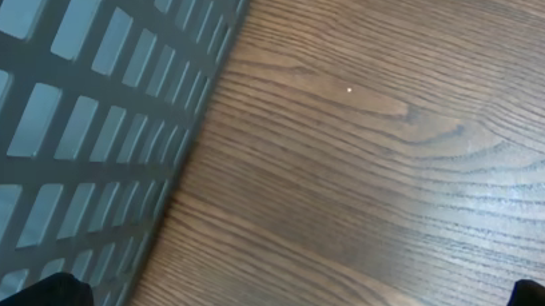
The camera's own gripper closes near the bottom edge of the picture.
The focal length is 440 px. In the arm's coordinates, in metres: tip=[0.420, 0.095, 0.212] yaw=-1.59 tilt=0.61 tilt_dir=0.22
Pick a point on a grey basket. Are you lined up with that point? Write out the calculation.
Grey basket: at (27, 106)
Where the gripper would land, going straight down: (342, 234)
Gap right in the image: about -0.092 m
Gap up in the image: about 0.052 m
Image right, in the arm's axes = (cos(yaw), sin(yaw)) = (cos(-1.59), sin(-1.59)) = (-0.019, -1.000)
Image up, in the arm's axes = (-sin(yaw), cos(yaw)) = (1.000, -0.019)
Move = gap right * image right + gap up * image up = -0.092 * (-0.019, -1.000) + 0.052 * (1.000, -0.019) = (0.054, 0.091) m
Goal = tip + move = (0.420, 0.095) + (0.054, 0.091) = (0.474, 0.186) m
Length of the move = sqrt(0.054^2 + 0.091^2) = 0.106 m
Lined up (within 0.02 m)? 0.106 >= 0.02, so no
